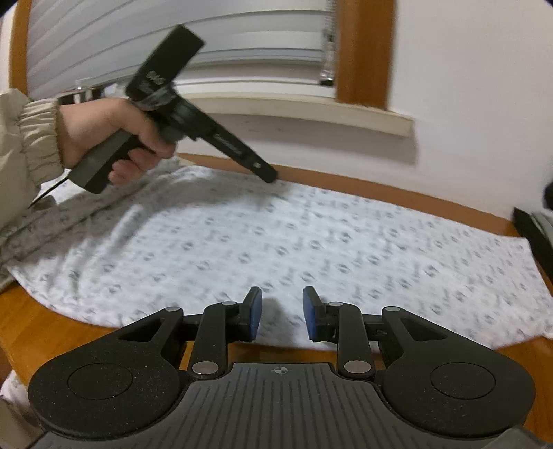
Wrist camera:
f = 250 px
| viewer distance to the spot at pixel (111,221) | 0.246 m |
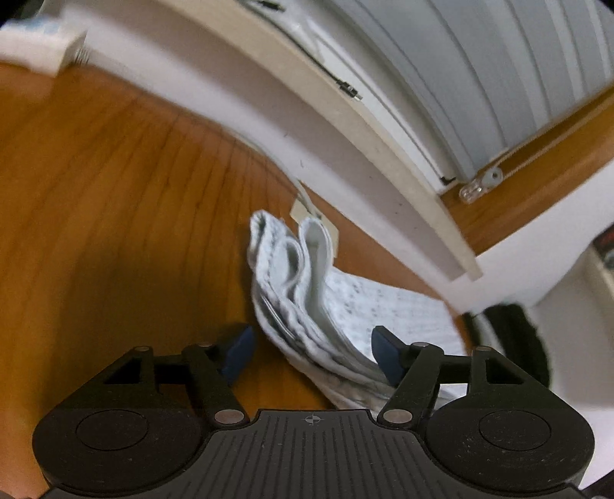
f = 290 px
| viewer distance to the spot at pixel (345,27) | 0.257 m |
